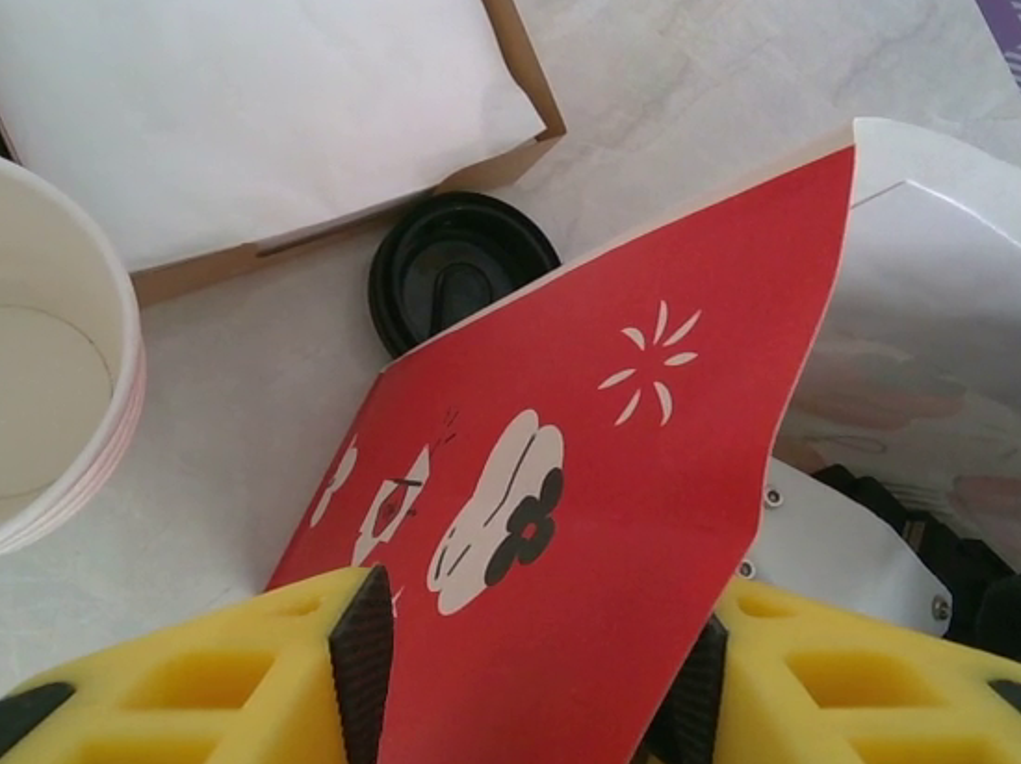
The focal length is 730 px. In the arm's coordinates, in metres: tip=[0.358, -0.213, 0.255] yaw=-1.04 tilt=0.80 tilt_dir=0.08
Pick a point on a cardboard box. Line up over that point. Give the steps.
Cardboard box: pixel (166, 282)
Where the gripper would land: (519, 605)
Error right in the picture ≈ -0.057 m
Error up in the picture ≈ 0.100 m
Picture right, in the arm's axes = (cos(yaw), sin(yaw)) = (cos(-1.04), sin(-1.04)) = (0.506, -0.862)
Picture up, in the arm's axes = (-sin(yaw), cos(yaw)) = (0.862, 0.506)
Move = error right × picture right + error up × picture up = -0.057 × (0.506, -0.862) + 0.100 × (0.862, 0.506) = (0.057, 0.100) m
Goal = tip + move = (0.358, -0.213) + (0.057, 0.100) = (0.415, -0.113) m
Length of the move = √(0.057² + 0.100²) = 0.115 m
Already lined up (within 0.02 m)? 0.115 ≥ 0.02, so no
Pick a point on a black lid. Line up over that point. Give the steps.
Black lid: pixel (463, 251)
Where the gripper would land: (519, 605)
Error right in the picture ≈ 0.064 m, after correcting for the viewing angle (in raw pixels, the point is left of the landing spot)
Error up in the picture ≈ 0.131 m
Picture right, in the arm's axes = (cos(yaw), sin(yaw)) = (cos(-1.04), sin(-1.04)) = (0.506, -0.862)
Picture up, in the arm's axes = (-sin(yaw), cos(yaw)) = (0.862, 0.506)
Move = error right × picture right + error up × picture up = 0.064 × (0.506, -0.862) + 0.131 × (0.862, 0.506) = (0.145, 0.011) m
Goal = tip + move = (0.358, -0.213) + (0.145, 0.011) = (0.503, -0.202) m
Length of the move = √(0.145² + 0.011²) = 0.145 m
Already lined up (within 0.02 m)? 0.145 ≥ 0.02, so no
